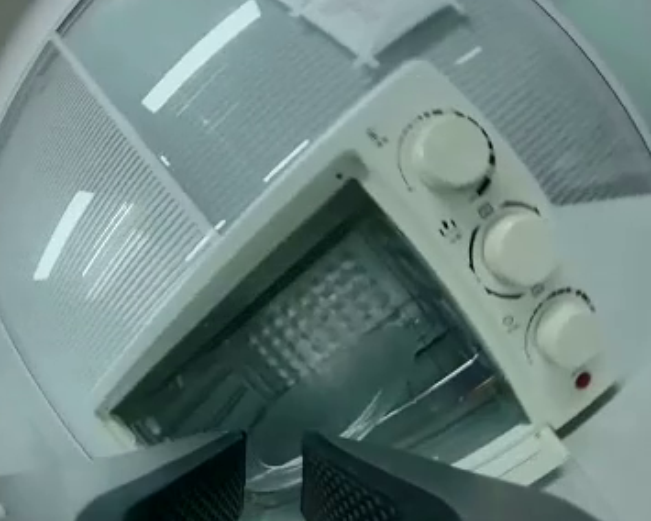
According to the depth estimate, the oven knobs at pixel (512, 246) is 133 mm from the camera.
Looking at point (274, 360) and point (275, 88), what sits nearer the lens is point (274, 360).
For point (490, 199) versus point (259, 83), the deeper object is point (259, 83).
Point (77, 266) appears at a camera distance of 666 mm.
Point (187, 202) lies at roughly 622 mm from the camera.
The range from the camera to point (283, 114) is 610 mm.
